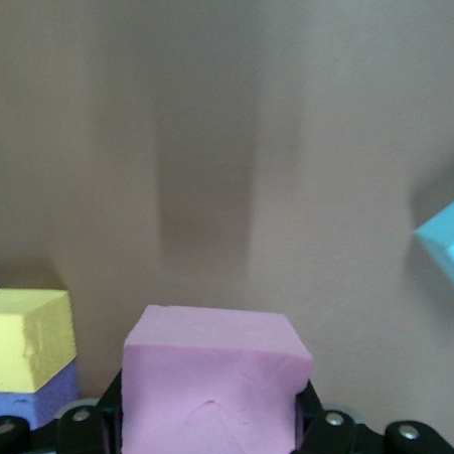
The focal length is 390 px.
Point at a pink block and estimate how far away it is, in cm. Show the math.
Pixel: (214, 376)
Edge pixels: (123, 393), (294, 402)
Size in the image = √((294 - 123)² + (402 - 393)²) = 171 px
Physical size ≈ 5.4 cm
Depth = focal length · physical size / size in the image = 390 · 5.4 / 171 = 12.3 cm
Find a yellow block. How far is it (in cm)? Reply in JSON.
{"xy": [9, 337], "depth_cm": 26.6}
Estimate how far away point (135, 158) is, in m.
0.291
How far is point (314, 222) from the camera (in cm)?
28.6
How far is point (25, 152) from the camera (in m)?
0.299
